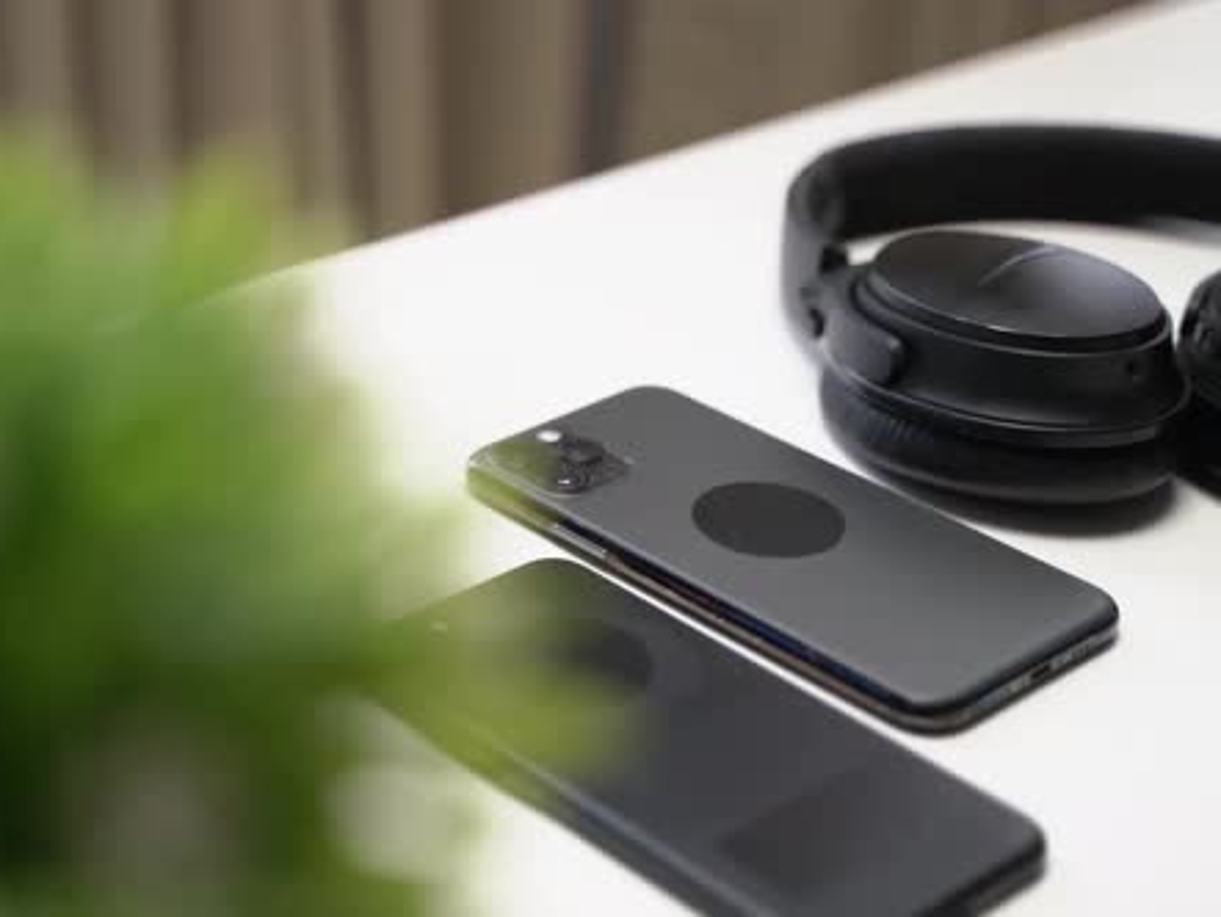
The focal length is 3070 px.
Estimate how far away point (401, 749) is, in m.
0.387
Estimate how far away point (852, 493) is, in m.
0.706
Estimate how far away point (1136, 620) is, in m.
0.673
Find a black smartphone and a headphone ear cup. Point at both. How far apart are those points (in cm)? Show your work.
Black smartphone: pixel (796, 559), depth ≈ 67.8 cm
Headphone ear cup: pixel (990, 457), depth ≈ 69.2 cm
Gap in the image plane ≈ 5.0 cm
Depth gap = 69.2 - 67.8 = 1.4 cm
Straight-line distance = sqrt(gap in the image plane^2 + depth gap^2) = sqrt(5.0^2 + 1.4^2) = 5.2 cm
